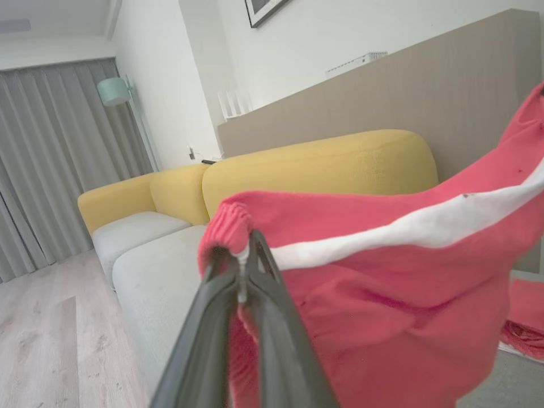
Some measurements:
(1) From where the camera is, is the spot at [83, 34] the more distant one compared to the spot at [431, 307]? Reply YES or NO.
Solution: YES
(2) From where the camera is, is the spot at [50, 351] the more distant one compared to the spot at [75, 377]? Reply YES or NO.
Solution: YES
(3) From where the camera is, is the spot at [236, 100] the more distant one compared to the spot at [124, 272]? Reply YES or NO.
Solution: YES
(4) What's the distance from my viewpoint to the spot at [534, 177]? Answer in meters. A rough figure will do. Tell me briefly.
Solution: Maybe 0.16 m.
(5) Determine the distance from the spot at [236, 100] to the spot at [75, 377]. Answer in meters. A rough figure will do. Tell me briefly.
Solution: That's roughly 1.79 m.
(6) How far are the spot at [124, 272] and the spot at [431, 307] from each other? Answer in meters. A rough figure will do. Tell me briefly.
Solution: Estimated: 1.23 m.
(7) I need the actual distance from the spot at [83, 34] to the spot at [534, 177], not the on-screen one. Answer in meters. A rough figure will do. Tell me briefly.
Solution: It's about 3.93 m.
